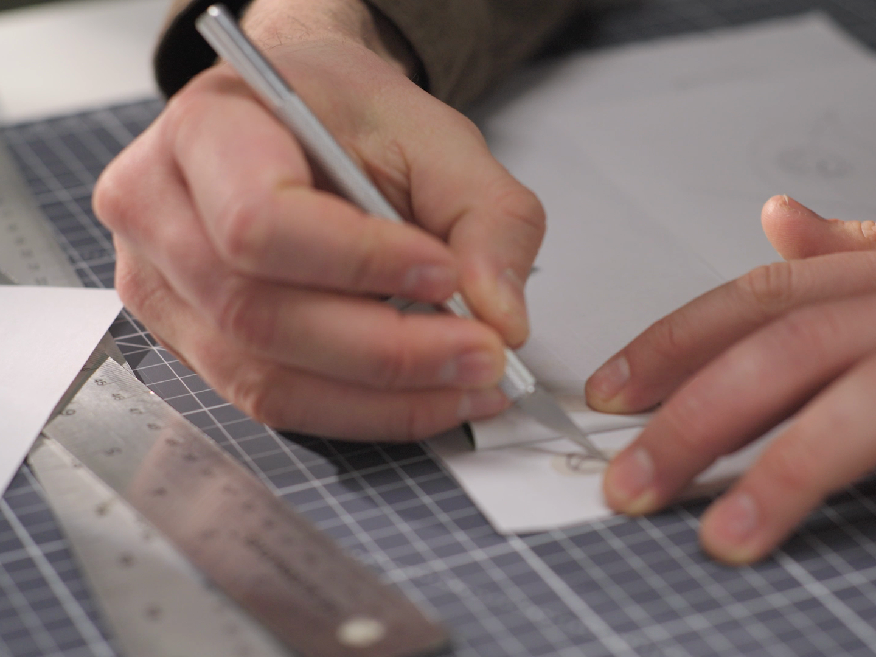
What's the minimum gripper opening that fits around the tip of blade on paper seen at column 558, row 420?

Roughly 0.006 meters

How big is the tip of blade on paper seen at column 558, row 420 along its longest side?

Roughly 0.025 meters

